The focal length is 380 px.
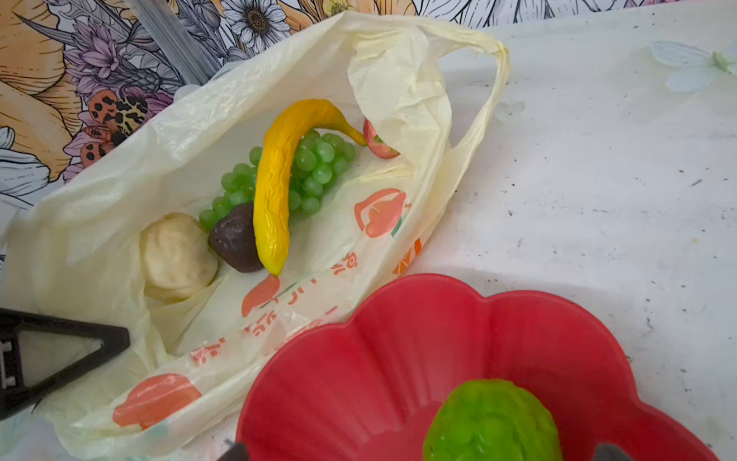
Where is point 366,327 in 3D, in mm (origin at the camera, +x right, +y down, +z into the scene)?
(0, 59, 239)

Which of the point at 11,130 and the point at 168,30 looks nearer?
the point at 11,130

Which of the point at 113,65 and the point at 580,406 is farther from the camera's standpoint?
the point at 113,65

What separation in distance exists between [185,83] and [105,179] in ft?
1.919

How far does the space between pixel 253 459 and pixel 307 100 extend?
27.5 cm

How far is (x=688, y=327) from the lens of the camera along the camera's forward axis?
19.6 centimetres

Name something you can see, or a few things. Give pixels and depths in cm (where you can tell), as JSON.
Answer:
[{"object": "yellow banana", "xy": [275, 180], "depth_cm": 34.5}, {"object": "strawberry", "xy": [377, 143]}]

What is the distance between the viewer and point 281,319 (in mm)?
272

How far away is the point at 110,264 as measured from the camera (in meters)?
0.343

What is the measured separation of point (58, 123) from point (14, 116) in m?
0.047

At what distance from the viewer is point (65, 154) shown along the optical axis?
26.12 inches

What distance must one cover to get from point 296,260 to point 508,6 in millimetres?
403

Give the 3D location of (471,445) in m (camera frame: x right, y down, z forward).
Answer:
(0.044, 0.086, 0.150)

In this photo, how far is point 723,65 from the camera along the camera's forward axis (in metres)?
0.301

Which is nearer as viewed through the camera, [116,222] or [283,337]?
[283,337]

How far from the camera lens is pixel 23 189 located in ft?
2.053

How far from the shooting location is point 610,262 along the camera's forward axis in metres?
0.239

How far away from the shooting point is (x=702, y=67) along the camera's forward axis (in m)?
0.309
